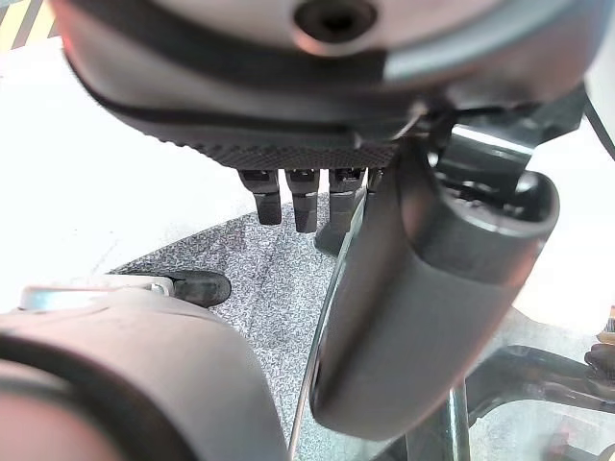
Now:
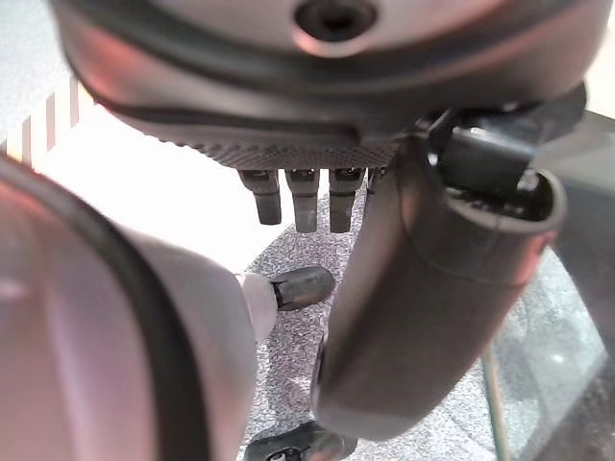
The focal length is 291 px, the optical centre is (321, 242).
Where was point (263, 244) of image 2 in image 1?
[177, 236]
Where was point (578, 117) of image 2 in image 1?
on the gripper
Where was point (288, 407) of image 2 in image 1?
hidden
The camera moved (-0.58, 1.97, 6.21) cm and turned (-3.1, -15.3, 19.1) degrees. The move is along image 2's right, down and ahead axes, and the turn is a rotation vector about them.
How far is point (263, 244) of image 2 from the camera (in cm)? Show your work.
Same point in image 1: (177, 236)
Lens distortion: small
Without the rotation = (177, 236) rotated by (3.1, 15.3, -19.1) degrees = (266, 253)
Shift in y = 253 - 244 = 9 px, too small to triangulate
Depth by eye: about 57.9 cm
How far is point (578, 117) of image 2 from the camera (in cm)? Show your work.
Same point in image 1: it moves with the camera, so can't triangulate
Depth by eye: about 6.0 cm
